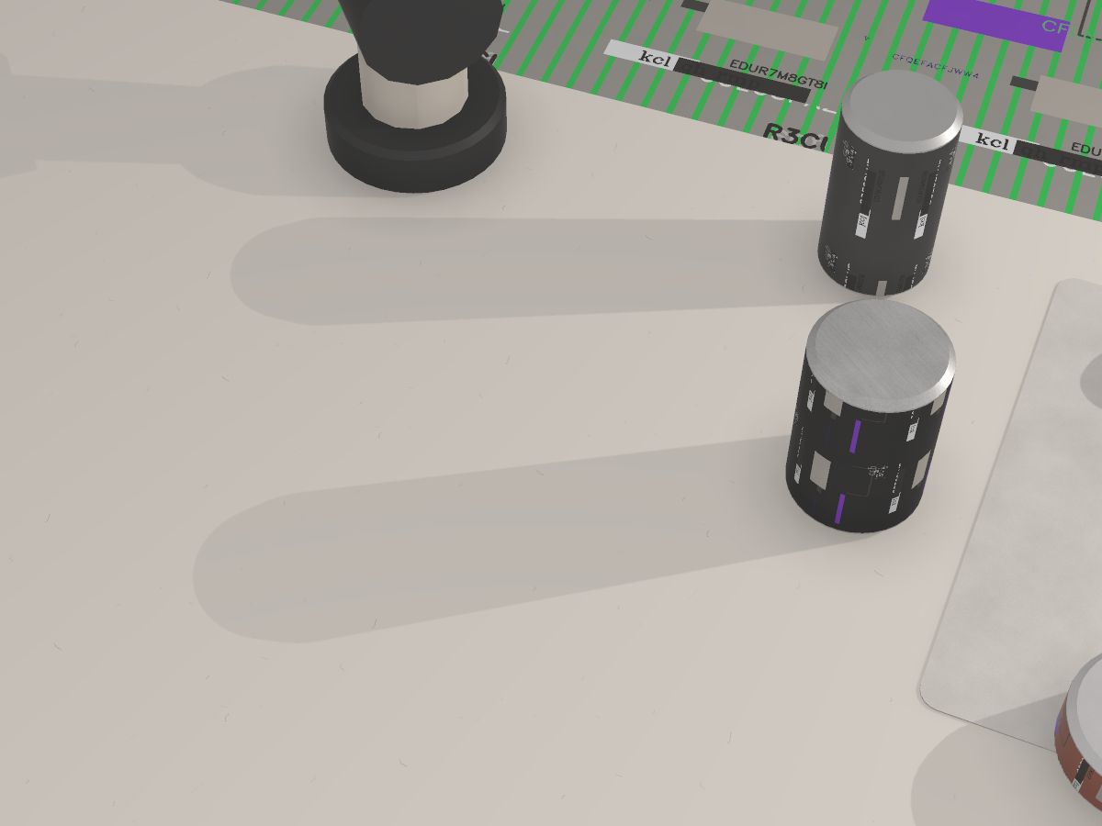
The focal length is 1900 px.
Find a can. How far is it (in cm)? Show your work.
Location: (888, 182)
Endpoints: (830, 173), (945, 192)
Apparent size = sqrt((945 - 830)**2 + (192 - 173)**2) = 117 px
Real size ~ 6.4 cm
Depth = focal length * real size / apparent size = 1900 * 6.4 / 117 = 103.9 cm
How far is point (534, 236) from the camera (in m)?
1.140
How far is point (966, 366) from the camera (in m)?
1.078
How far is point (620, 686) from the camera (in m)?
0.945
